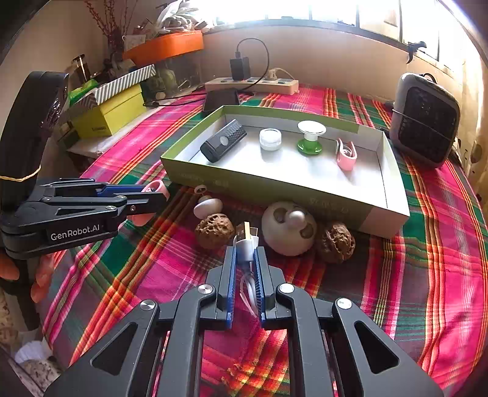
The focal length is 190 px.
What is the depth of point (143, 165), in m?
0.244
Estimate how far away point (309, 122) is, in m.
0.204
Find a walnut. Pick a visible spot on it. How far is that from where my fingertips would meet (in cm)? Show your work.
Where the fingertips would meet: at (244, 256), depth ≈ 12.9 cm
Walnut: at (214, 231), depth ≈ 13.3 cm
Ahead = object depth - fingertip depth = 13.3 - 12.9 = 0.4 cm
Right of the fingertips ≈ -2.2 cm
Down from the fingertips ≈ -1.8 cm
Straight-line distance = sqrt(ahead^2 + right^2 + down^2) = sqrt(0.4^2 + (-2.2)^2 + (-1.8)^2) = 2.9 cm
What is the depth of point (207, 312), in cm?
6.8
